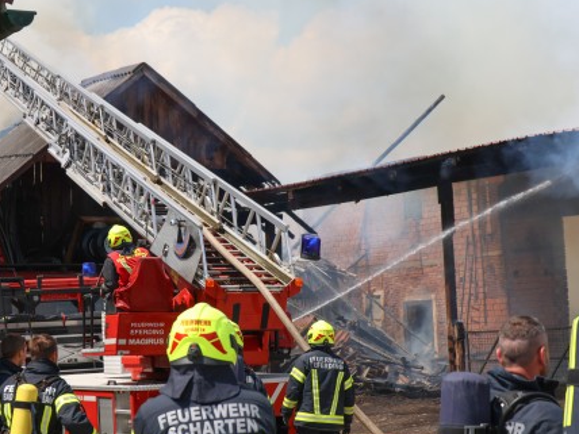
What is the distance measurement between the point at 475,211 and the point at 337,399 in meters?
14.3

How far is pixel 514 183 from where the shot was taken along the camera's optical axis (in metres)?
20.4

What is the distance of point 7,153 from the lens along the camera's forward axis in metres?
20.5

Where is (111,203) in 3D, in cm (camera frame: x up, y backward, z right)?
(18, -1376, -241)

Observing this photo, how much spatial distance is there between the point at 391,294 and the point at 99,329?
14.0m

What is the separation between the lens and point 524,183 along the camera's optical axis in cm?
1992

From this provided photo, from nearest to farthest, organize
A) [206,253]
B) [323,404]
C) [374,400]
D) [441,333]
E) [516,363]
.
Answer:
1. [516,363]
2. [323,404]
3. [206,253]
4. [374,400]
5. [441,333]

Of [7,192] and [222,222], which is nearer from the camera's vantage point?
[222,222]

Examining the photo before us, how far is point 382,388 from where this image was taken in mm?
18692

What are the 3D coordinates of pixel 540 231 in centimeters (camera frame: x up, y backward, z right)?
(-31, -2102, 513)

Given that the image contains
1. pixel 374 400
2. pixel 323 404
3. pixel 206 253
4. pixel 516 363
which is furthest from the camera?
pixel 374 400

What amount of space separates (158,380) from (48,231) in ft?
38.5

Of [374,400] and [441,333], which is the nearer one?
[374,400]

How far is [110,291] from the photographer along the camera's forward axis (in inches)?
382

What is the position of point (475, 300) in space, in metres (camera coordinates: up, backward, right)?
(-1.87, -22.87, 4.15)

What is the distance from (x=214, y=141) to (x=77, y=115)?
5.69 metres

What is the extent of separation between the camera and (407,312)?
25.0 metres

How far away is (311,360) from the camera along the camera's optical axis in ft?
28.8

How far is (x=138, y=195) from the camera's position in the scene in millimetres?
13161

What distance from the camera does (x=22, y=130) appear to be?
2154cm

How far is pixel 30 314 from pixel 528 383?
9265 millimetres

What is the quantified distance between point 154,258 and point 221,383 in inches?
237

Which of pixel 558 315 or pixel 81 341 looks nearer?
pixel 81 341
